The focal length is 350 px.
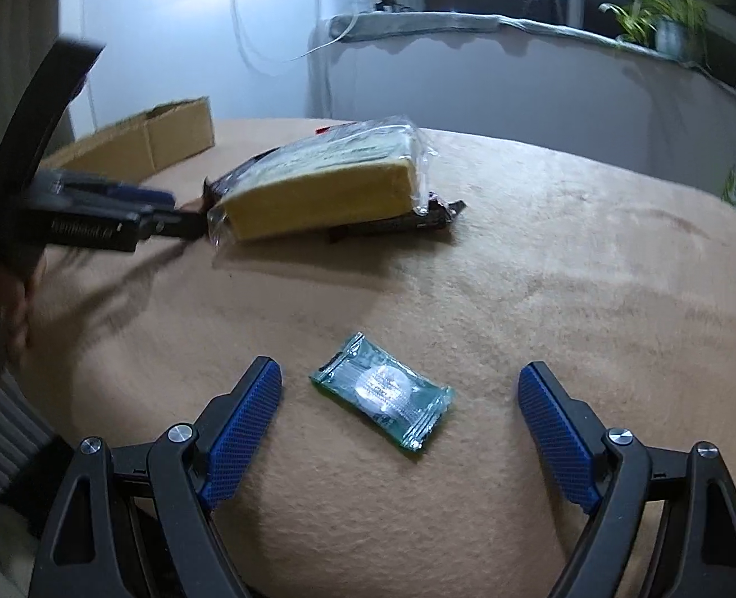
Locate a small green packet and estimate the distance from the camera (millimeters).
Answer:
(381, 394), 113 millimeters

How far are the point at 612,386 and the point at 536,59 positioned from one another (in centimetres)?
74.9

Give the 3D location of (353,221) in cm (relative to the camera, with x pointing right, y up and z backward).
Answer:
(-0.7, 3.8, -16.6)

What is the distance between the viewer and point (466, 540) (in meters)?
0.08

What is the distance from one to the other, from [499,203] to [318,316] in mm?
155

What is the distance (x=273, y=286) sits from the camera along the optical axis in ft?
0.54

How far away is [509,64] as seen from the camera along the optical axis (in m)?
0.58

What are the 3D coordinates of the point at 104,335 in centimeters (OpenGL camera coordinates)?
(-13.5, -2.2, -13.9)

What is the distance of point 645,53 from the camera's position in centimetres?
40.7

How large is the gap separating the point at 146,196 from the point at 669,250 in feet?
1.26

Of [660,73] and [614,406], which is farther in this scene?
[660,73]

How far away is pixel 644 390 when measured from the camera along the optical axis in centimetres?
10.3

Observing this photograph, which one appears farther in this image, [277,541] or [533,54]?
[533,54]

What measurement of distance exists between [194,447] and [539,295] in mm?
151

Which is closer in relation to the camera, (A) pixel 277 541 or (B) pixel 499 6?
(A) pixel 277 541

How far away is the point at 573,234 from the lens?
19.2 cm

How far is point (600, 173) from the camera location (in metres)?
0.28

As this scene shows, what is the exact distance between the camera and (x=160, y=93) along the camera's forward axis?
16.63 inches
